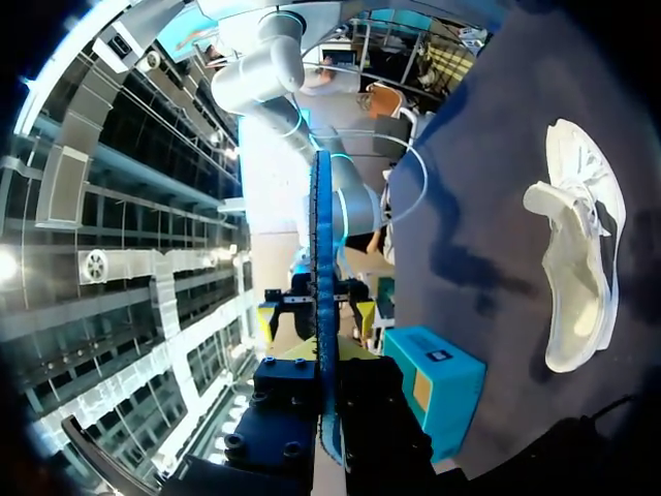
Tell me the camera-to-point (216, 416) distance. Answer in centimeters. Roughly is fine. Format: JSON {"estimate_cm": 398}
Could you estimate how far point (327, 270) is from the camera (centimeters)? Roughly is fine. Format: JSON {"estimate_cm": 8}
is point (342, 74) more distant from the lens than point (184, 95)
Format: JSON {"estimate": false}
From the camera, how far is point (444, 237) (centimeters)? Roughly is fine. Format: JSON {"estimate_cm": 54}
